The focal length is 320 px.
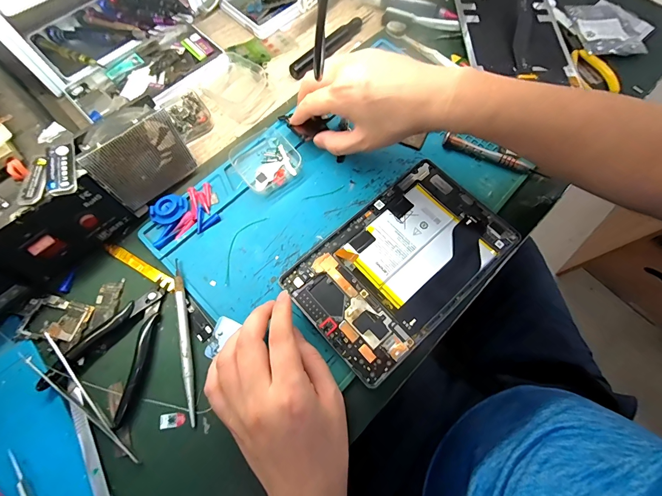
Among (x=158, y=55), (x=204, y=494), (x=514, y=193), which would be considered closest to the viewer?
(x=204, y=494)

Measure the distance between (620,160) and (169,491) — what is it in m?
0.42

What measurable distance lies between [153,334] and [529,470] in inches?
14.19

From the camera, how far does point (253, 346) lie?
0.772 feet

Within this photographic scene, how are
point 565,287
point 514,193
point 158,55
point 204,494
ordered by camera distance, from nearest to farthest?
point 204,494 → point 514,193 → point 158,55 → point 565,287

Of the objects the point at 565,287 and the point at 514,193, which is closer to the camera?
the point at 514,193

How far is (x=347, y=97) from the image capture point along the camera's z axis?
0.906ft

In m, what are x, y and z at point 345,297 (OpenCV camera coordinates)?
(0.014, 0.046, 0.299)

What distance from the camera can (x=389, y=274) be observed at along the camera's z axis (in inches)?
11.99

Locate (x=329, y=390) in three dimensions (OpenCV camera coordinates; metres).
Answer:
(-0.001, 0.108, 0.246)

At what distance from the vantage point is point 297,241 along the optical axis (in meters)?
0.32

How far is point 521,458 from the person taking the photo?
1.012 ft

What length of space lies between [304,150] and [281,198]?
61 mm

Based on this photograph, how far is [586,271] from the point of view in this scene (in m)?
1.03

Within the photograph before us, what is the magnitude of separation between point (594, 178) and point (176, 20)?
0.49 meters

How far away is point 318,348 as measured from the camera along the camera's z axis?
286mm

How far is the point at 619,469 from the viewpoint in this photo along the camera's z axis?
0.27 m

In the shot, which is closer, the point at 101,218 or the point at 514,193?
the point at 101,218

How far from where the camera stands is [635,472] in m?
0.27

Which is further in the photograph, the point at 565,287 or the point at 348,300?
the point at 565,287

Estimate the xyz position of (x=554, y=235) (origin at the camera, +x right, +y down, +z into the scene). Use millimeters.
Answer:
(806, -44, 1166)

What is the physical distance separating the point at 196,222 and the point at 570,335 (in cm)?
57.2

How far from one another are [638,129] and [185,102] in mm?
415
